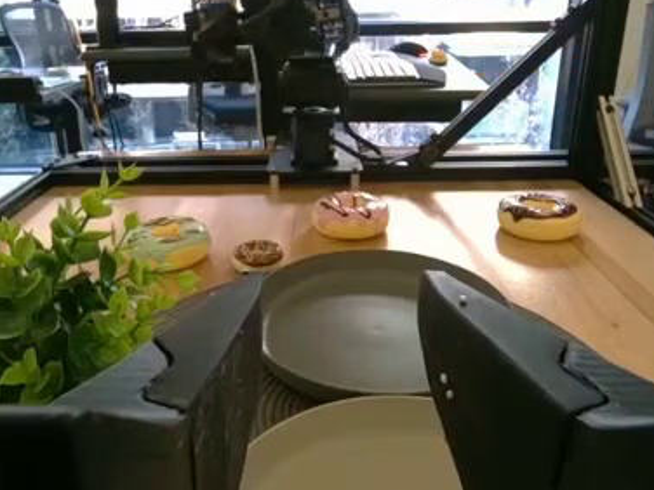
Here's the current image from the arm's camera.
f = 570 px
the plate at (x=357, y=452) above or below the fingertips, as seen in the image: below
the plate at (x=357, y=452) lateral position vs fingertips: right 0.023 m
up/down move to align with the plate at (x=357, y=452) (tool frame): down 0.182 m
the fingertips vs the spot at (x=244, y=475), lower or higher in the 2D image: higher
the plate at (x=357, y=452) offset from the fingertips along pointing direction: 0.145 m
